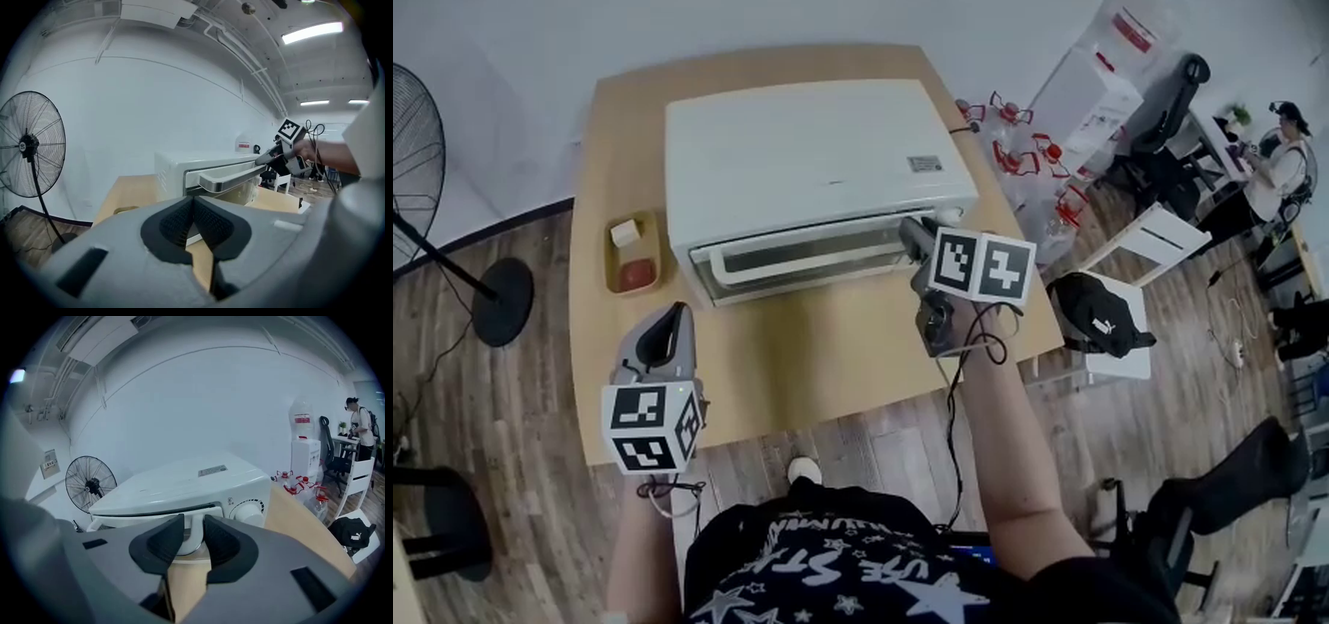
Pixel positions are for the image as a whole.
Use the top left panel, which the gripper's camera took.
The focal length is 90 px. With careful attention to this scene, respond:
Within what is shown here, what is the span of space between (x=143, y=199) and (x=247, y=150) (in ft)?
5.62

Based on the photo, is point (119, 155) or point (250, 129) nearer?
point (119, 155)

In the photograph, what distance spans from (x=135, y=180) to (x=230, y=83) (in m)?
2.27

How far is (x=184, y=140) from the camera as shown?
114.1cm

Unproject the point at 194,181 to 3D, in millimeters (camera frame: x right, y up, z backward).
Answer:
(4, -57, -174)

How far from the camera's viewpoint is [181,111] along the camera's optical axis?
1.09 metres

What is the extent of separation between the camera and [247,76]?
6.354 ft

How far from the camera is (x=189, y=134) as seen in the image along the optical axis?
1167 millimetres

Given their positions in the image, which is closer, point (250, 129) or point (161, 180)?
point (161, 180)

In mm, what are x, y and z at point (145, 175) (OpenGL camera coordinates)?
(-464, -228, -829)

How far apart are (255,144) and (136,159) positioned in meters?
2.59

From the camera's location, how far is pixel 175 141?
42.61 inches

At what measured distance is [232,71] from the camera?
5.240 ft

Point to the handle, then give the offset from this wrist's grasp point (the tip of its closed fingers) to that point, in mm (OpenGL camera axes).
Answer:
(232, 177), offset (62, 8, -41)

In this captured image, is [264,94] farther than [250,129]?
Yes

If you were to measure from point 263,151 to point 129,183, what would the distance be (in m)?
3.26

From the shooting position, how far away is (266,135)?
8.275 ft

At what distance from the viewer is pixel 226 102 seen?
1499mm
